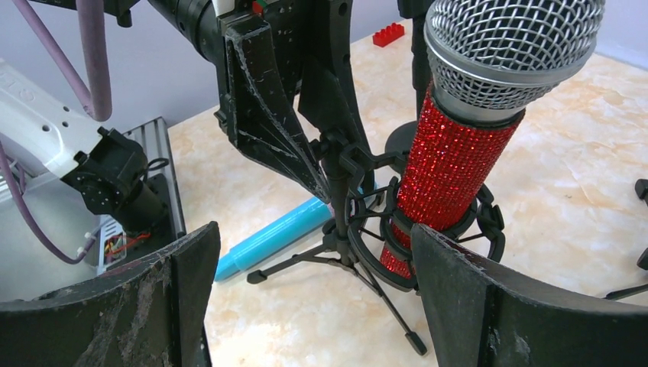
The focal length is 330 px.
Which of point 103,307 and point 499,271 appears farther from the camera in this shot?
point 499,271

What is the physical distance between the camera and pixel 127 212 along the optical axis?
17.80 inches

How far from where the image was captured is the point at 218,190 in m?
0.53

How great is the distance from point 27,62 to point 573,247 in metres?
0.85

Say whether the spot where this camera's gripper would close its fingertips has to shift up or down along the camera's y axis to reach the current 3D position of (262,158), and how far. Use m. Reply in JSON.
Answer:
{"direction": "up", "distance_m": 0.040}

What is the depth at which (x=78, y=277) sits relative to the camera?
1.522 ft

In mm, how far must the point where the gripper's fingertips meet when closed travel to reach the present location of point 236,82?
105

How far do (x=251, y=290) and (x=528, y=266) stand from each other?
306mm

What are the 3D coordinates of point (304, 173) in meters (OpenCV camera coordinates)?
(-0.014, -0.009, 0.230)

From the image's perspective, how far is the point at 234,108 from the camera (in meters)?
0.21

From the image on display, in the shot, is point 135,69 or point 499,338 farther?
point 135,69

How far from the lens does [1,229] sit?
0.58 meters

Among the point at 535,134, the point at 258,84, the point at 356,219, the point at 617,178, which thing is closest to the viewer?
the point at 258,84

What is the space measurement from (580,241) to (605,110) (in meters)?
0.23

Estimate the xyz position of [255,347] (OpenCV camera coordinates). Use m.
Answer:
(-0.073, 0.171, 0.349)

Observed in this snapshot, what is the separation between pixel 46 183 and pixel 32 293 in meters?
0.28

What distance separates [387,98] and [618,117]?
32.3 cm

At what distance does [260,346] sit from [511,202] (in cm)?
33.0

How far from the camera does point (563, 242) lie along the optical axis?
34.5 cm

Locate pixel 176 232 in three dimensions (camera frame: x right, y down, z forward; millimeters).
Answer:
(-214, 68, 479)

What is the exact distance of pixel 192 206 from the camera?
0.52 meters

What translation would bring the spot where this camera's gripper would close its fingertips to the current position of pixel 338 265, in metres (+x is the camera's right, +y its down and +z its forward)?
(0.020, 0.072, 0.236)

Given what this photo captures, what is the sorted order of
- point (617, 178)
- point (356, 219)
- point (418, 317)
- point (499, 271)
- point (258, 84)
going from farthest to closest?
point (617, 178) > point (418, 317) > point (356, 219) > point (258, 84) > point (499, 271)

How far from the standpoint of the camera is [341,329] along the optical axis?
0.34 m

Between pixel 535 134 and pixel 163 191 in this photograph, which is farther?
pixel 163 191

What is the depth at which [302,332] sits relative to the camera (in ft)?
1.14

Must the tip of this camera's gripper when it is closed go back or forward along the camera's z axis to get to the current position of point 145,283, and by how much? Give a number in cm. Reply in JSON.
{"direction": "back", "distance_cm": 6.3}
